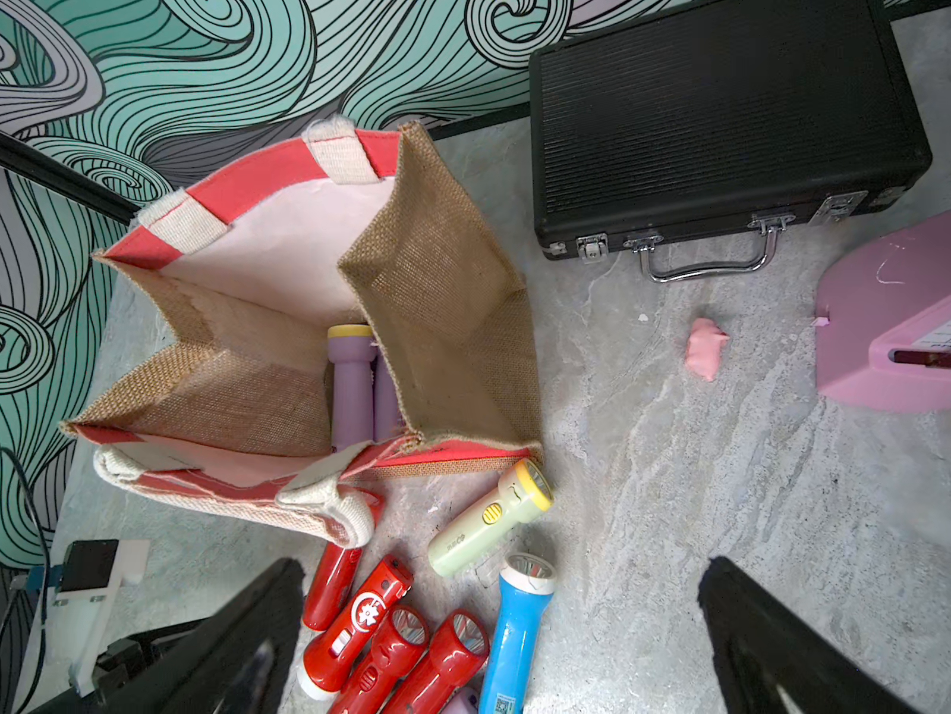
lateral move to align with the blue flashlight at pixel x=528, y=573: 2.8 cm to the right
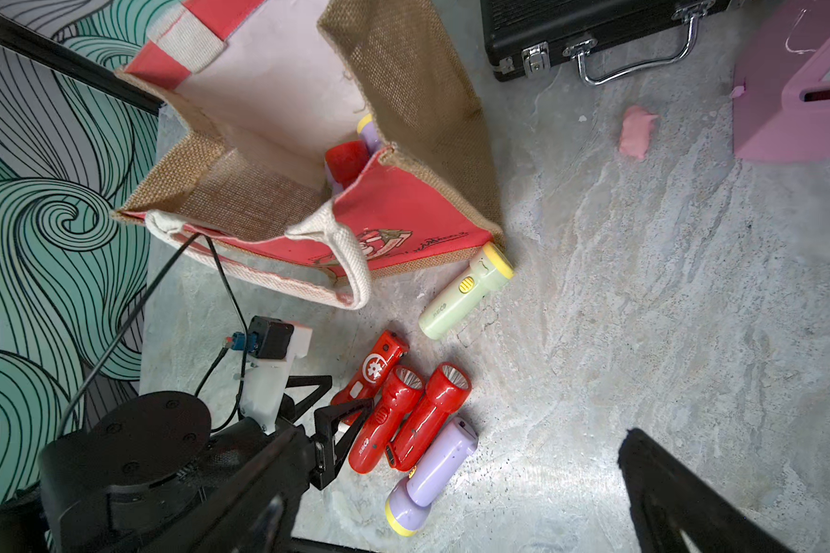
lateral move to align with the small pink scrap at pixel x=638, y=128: 18.0 cm to the right
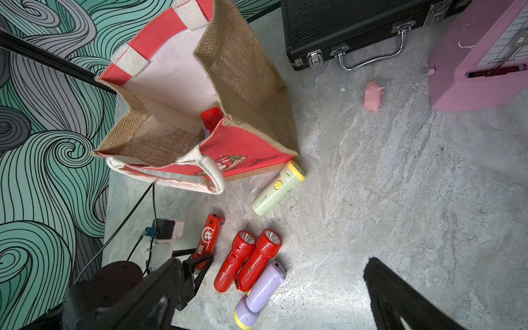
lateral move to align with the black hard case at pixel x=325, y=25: 10.3 cm to the right
